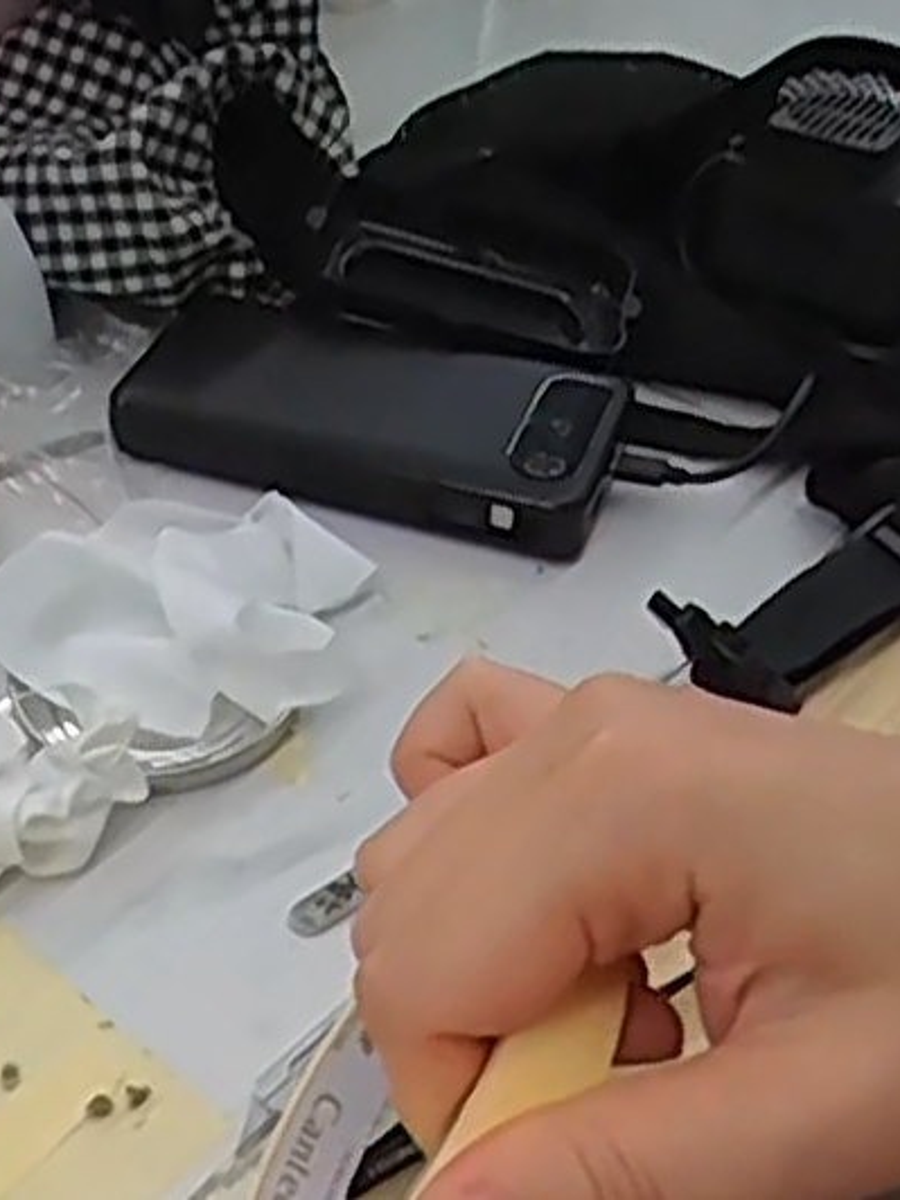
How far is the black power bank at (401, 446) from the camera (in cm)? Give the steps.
Edge pixels: (131, 366), (608, 480)
Physical size ~ 15.8 cm
Size in pixels = sqrt((608 - 131)**2 + (480 - 366)**2) = 490 px
Focal length ~ 1500 px
Distance from the camera = focal length * physical size / size in pixels = 1500 * 15.8 / 490 = 48.4 cm
